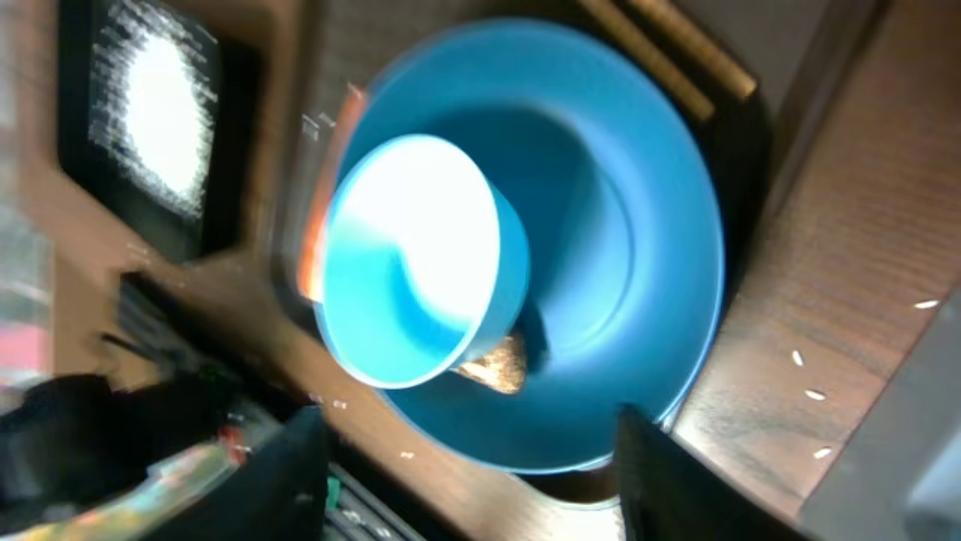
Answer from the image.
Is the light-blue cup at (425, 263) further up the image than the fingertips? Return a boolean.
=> True
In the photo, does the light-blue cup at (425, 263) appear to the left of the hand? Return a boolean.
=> True
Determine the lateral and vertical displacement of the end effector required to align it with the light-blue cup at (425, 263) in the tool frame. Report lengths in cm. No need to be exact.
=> Left 3 cm, down 4 cm
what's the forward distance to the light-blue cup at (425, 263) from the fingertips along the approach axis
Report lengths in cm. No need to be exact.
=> 17 cm
